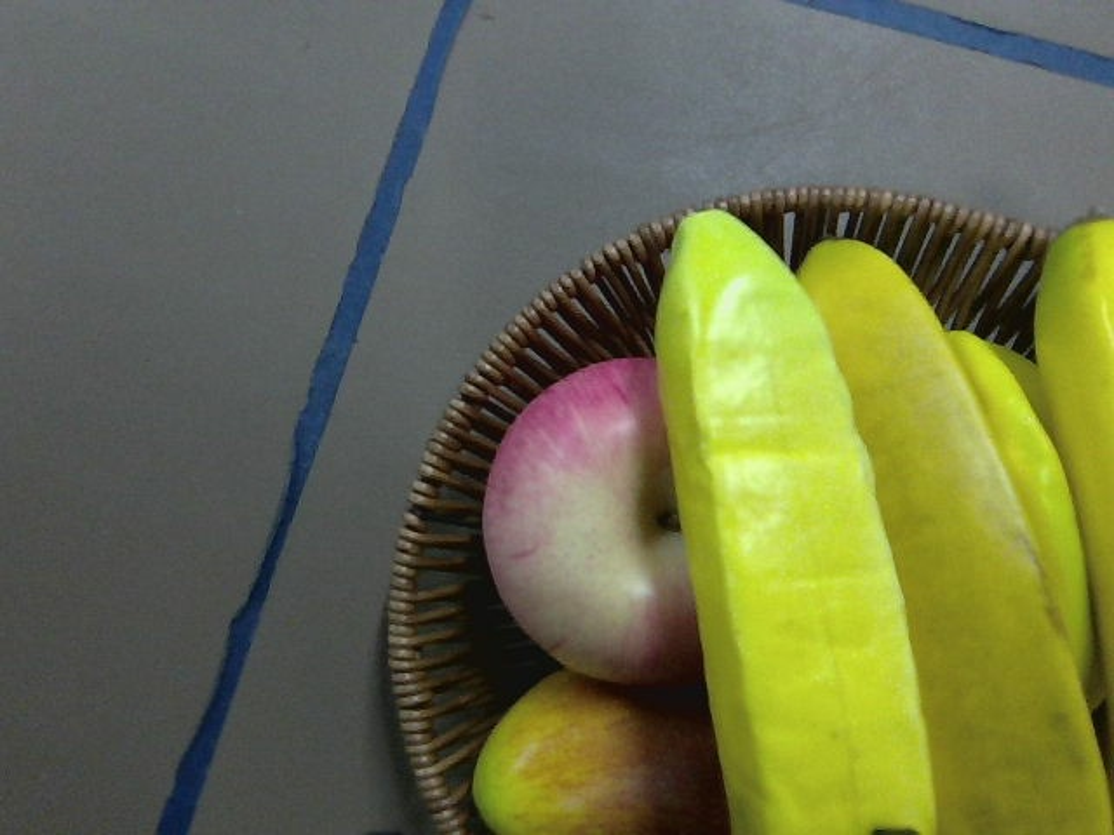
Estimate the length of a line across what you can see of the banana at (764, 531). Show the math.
True size ≈ 3.4 cm
Edges: (686, 544), (879, 512)
Size in the image = sqrt((879 - 686)^2 + (544 - 512)^2) = 196 px
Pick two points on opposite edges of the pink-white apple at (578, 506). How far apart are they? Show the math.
True size ≈ 6.9 cm
Edges: (558, 382), (606, 679)
Size in the image = sqrt((606 - 558)^2 + (679 - 382)^2) = 301 px
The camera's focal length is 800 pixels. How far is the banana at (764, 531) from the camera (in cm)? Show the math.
Distance = focal length * true size / size in the image = 800 * 3.4 / 196 = 13.9 cm
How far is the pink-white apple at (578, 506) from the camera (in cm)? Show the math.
Distance = focal length * true size / size in the image = 800 * 6.9 / 301 = 18.3 cm
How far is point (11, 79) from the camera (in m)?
0.281
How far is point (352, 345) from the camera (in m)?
0.265
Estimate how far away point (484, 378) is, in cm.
21.9
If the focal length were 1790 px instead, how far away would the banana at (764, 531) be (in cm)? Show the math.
Distance = focal length * true size / size in the image = 1790 * 3.4 / 196 = 31.1 cm
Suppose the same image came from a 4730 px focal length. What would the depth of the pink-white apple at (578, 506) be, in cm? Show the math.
Distance = focal length * true size / size in the image = 4730 * 6.9 / 301 = 108.4 cm
